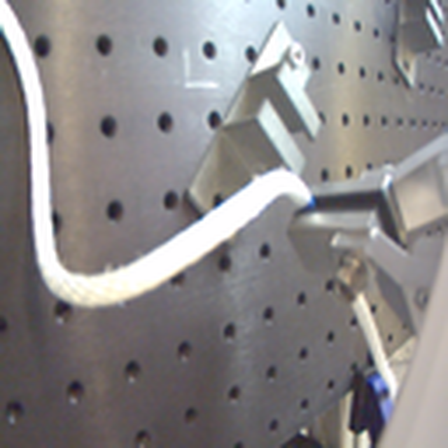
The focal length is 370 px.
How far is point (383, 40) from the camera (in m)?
0.245
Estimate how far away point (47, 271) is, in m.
0.092
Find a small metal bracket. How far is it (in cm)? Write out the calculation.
Position in the image: (271, 85)
Edges: (228, 112), (296, 148)
Size in the image = sqrt((296 - 228)^2 + (148 - 112)^2) = 77 px
Actual size: about 3.3 cm
Distance from the camera = focal length * actual size / size in the image = 370 * 3.3 / 77 = 15.9 cm
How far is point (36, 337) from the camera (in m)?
0.118
